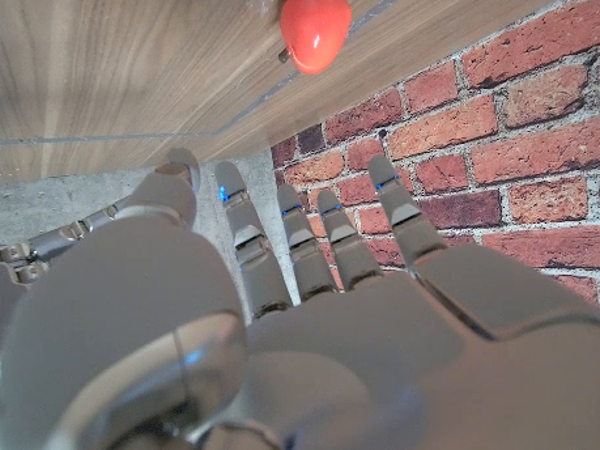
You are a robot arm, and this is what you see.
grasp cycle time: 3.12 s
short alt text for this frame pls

Robot hand near a wooden surface

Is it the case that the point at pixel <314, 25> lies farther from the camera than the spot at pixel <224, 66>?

no

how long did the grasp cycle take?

The grasp cycle took 3.12 s.

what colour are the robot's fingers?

They're a metallic grey.

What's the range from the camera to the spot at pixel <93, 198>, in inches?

23.6 in

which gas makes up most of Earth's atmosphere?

Nitrogen makes up most of it, at about 78%.

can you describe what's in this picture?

A metallic robot hand reaches out toward a wood-grain surface with a shiny red object on it, with a brick-patterned surface off to the right.

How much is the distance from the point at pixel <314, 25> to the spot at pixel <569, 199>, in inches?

17.4 in

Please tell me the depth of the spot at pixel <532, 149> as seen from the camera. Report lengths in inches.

17.7 in

